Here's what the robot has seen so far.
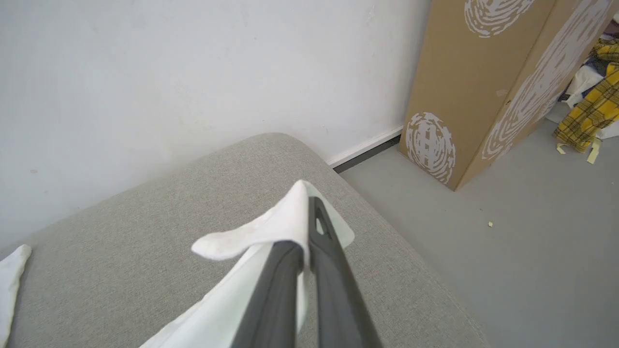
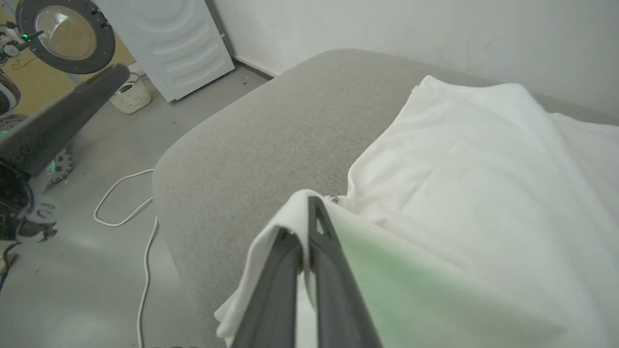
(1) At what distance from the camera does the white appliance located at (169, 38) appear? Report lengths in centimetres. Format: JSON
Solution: {"answer_cm": 142.5}
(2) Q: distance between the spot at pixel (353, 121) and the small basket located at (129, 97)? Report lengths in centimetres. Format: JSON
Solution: {"answer_cm": 197.9}
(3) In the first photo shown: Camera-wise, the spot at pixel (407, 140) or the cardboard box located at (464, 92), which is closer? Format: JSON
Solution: {"answer": "cardboard box located at (464, 92)"}
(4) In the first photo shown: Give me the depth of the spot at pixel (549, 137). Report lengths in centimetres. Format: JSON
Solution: {"answer_cm": 80.7}
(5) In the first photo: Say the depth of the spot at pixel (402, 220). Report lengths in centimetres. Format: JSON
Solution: {"answer_cm": 68.7}
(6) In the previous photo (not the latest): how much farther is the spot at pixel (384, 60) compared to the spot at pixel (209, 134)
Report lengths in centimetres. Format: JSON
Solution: {"answer_cm": 12.5}
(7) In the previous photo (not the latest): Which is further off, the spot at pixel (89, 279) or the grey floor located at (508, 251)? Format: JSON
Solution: {"answer": "grey floor located at (508, 251)"}
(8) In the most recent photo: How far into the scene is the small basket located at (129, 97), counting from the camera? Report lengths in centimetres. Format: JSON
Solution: {"answer_cm": 168.7}
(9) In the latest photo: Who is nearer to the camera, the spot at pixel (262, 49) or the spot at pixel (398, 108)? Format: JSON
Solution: {"answer": "spot at pixel (398, 108)"}
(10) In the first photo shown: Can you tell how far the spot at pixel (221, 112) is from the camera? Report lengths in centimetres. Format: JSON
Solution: {"answer_cm": 50.6}
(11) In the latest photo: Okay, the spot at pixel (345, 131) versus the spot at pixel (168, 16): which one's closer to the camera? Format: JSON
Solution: {"answer": "spot at pixel (345, 131)"}
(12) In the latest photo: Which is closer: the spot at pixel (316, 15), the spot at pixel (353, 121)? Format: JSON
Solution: {"answer": "spot at pixel (353, 121)"}
